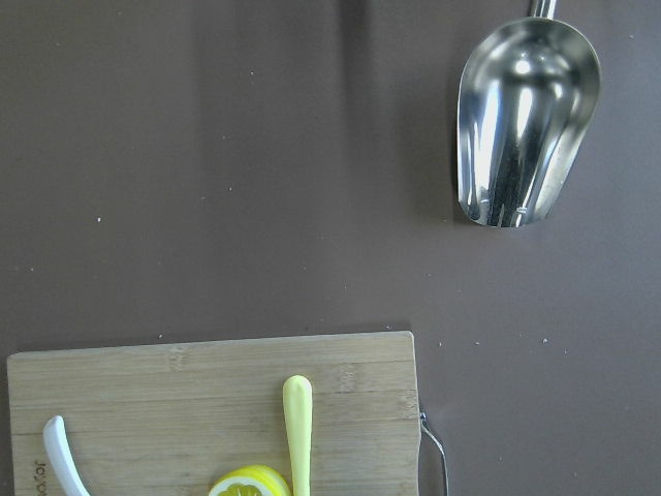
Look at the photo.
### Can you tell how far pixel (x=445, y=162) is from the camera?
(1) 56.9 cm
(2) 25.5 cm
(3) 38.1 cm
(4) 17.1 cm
3

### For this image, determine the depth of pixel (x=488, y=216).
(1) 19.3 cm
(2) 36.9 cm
2

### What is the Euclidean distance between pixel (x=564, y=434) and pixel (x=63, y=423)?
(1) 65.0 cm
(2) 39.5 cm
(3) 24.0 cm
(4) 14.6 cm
2

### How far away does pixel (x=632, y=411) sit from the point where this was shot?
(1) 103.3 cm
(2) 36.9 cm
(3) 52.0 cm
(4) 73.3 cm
2

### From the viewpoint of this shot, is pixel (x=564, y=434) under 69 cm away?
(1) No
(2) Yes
2

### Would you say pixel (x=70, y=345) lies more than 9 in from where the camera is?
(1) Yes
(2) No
1

